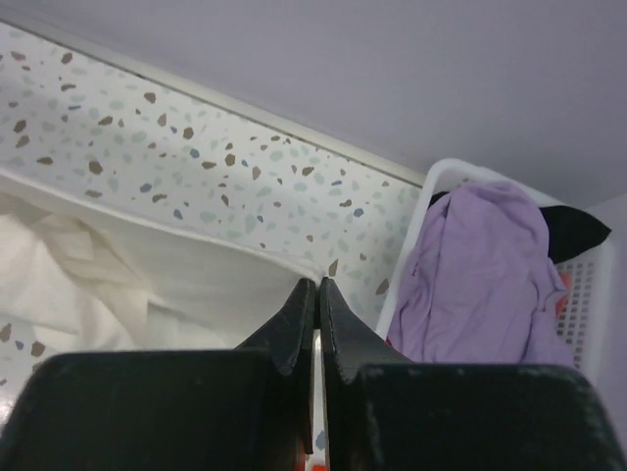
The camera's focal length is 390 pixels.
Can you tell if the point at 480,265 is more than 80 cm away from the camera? No.
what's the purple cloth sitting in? The purple cloth is in the white plastic basket.
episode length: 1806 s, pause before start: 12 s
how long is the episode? The episode is 1806 s long.
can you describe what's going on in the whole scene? A black two-jaw gripper is at the bottom of the view, with its tips at the edge of a piece of white or cream fabric. The fabric lies on a white surface with brown and grey speckles, beside a plain greyish wall. On the right there's a white basket holding purple and black cloth.
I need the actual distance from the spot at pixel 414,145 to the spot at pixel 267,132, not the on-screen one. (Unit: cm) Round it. 21 cm.
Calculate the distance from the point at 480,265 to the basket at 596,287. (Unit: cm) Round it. 17 cm.
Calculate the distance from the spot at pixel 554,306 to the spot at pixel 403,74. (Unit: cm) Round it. 35 cm.
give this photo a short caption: A black gripper reaches toward white fabric on a speckled surface, with a basket of cloth off to the right.
